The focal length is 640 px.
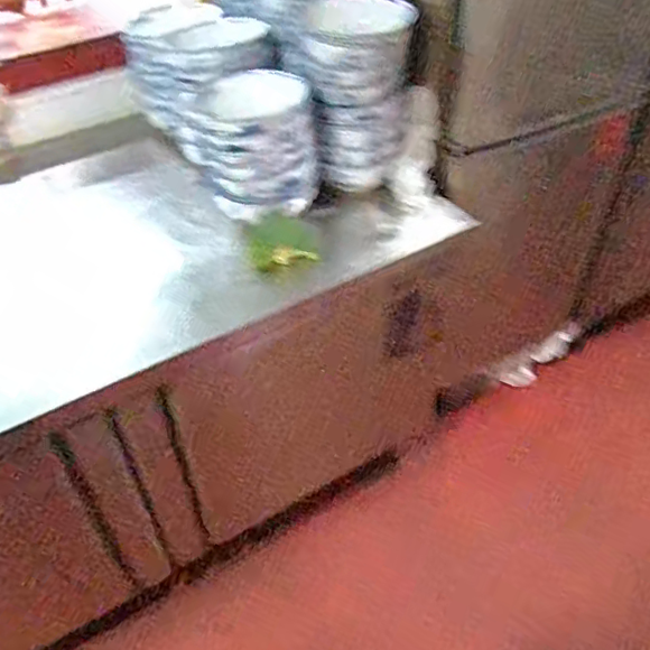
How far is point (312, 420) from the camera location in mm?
1276

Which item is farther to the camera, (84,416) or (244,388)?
(244,388)

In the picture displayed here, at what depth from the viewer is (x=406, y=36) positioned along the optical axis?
1.12 meters

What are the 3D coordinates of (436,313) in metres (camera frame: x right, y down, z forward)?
(0.237, -0.025, 1.372)

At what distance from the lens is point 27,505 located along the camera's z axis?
1.02 metres

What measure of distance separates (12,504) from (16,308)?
46.3cm

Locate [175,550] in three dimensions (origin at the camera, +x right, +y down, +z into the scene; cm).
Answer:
(-27.4, 41.4, 117.9)

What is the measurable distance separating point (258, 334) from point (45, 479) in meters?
0.42

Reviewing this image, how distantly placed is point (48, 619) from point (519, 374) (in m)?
1.45

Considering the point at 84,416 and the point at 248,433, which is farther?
the point at 248,433

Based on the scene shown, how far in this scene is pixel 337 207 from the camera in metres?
1.25

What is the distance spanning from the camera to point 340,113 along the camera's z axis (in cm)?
112.7

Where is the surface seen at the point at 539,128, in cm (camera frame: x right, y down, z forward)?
(44.0, -40.3, 132.7)

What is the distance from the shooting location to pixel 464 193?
135.8 centimetres

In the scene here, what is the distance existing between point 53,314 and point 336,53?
0.79 m

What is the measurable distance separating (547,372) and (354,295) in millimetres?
1041

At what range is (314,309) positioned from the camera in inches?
46.81

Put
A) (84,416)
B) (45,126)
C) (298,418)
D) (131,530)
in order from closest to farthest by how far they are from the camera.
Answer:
(84,416) → (131,530) → (298,418) → (45,126)

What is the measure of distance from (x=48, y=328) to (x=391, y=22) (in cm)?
91.7

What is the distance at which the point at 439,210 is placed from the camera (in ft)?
4.18

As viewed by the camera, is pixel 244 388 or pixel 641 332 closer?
pixel 244 388

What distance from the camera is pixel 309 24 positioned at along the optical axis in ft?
3.92

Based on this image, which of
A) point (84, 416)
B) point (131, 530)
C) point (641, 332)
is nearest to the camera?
point (84, 416)
